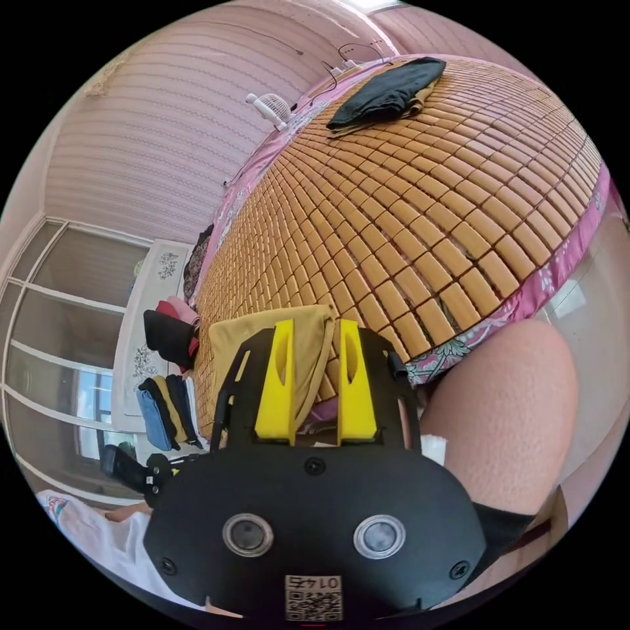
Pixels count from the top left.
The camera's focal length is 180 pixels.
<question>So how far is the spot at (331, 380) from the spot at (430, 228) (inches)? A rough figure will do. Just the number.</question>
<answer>8</answer>
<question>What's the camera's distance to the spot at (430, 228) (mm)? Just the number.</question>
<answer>145</answer>
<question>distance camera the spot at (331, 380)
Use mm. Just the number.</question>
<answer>205</answer>
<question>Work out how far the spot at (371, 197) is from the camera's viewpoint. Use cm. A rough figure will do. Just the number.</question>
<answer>20</answer>
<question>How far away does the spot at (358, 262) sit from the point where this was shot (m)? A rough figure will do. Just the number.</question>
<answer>0.20</answer>
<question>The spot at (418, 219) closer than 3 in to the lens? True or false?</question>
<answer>False.</answer>
